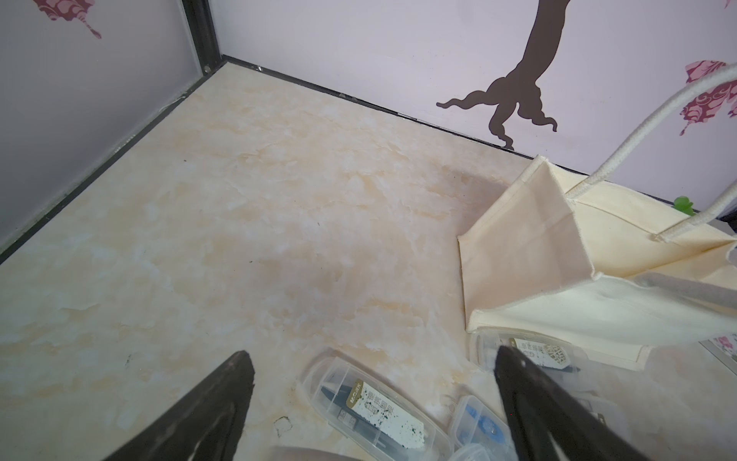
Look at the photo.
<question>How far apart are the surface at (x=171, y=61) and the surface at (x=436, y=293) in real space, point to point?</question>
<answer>0.552 m</answer>
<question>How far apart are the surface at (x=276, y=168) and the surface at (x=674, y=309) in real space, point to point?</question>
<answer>0.432 m</answer>
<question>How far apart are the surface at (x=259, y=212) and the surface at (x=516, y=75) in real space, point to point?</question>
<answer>0.496 m</answer>
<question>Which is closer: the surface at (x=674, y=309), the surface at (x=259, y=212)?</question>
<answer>the surface at (x=674, y=309)</answer>
